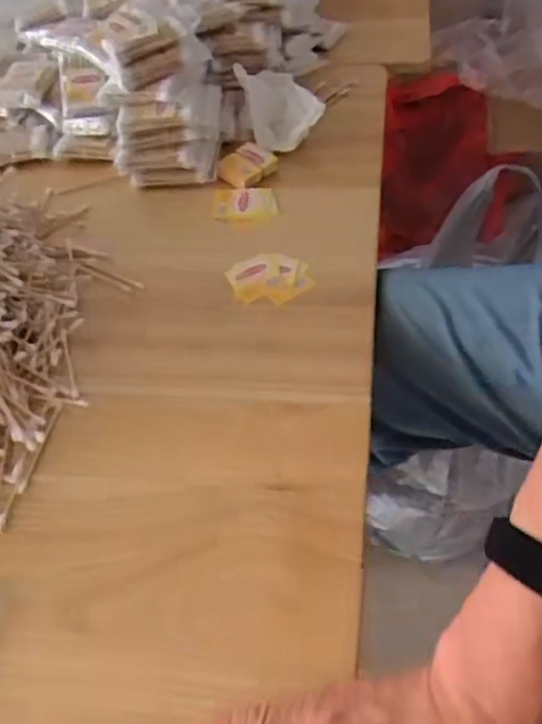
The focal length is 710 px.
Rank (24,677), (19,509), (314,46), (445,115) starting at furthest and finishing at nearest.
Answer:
(445,115) > (314,46) > (19,509) > (24,677)

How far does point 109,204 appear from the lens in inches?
26.48

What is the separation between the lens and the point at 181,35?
0.630 m

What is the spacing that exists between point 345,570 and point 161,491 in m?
0.127

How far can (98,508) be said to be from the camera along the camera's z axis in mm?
465

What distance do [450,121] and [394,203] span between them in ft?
0.576

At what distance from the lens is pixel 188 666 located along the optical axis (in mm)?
402

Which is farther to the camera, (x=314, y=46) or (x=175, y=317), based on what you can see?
(x=314, y=46)

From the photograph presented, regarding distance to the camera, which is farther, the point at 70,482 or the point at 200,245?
the point at 200,245

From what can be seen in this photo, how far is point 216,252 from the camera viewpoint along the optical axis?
615 mm

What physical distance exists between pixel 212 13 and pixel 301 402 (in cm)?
45.1

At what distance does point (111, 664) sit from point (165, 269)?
0.309m

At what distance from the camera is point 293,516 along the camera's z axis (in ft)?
1.465

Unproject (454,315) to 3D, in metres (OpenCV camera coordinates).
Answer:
(0.138, -0.035, 0.525)

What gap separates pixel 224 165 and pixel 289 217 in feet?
0.310

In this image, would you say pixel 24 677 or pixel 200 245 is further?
pixel 200 245

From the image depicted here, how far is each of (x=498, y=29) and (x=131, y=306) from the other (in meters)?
0.797

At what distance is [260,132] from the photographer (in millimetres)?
678

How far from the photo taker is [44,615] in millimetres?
428

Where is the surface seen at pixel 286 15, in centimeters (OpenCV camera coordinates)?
(1.6, -38.5, 75.2)

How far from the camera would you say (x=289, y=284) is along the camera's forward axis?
0.576 meters

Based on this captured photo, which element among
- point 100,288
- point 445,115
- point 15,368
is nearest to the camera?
point 15,368

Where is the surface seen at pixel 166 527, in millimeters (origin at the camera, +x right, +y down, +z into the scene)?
(-63, 99, 453)
